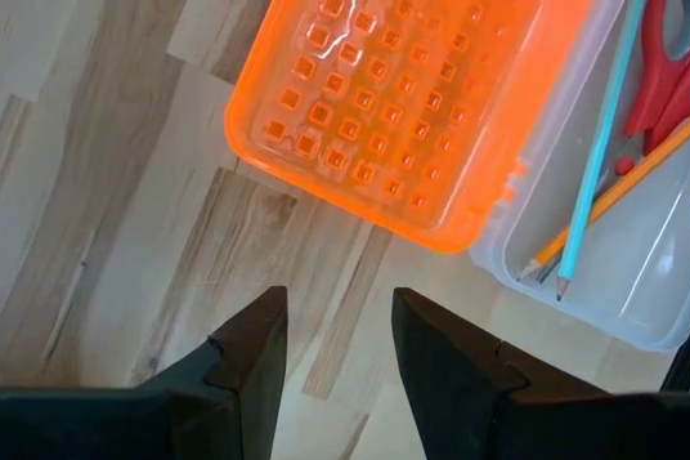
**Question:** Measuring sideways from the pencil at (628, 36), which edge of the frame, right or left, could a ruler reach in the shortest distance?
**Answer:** right

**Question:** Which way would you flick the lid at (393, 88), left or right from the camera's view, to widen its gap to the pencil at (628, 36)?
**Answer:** left

